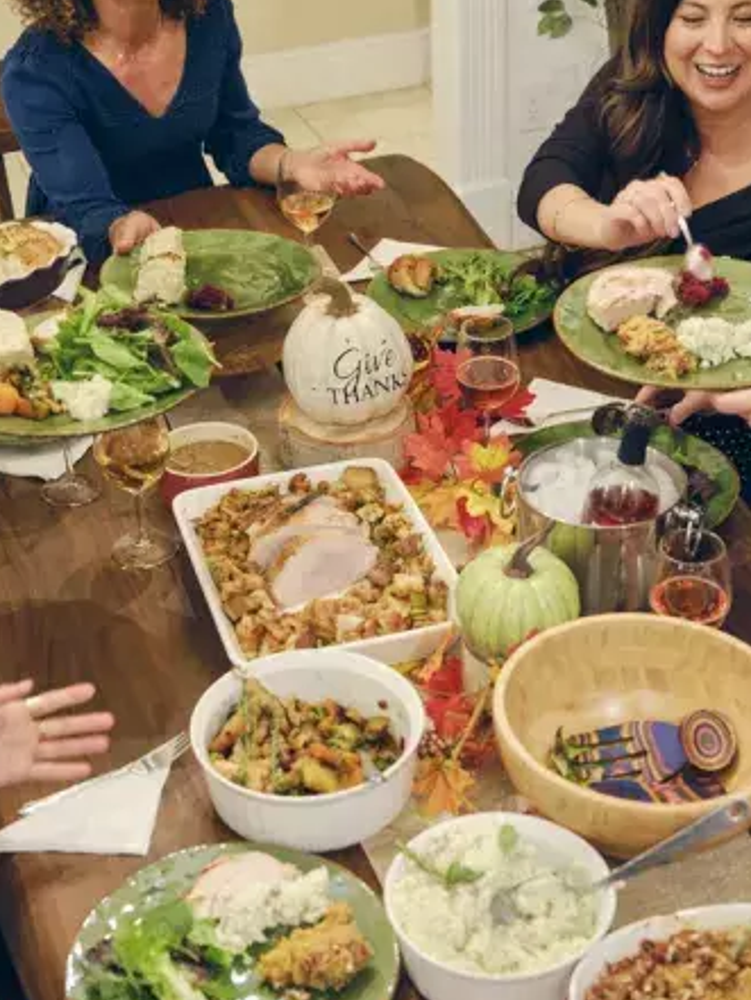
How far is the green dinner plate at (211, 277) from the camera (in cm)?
242.0
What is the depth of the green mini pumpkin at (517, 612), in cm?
153.8
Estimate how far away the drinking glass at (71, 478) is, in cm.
203.7
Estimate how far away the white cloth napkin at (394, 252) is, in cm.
249.6
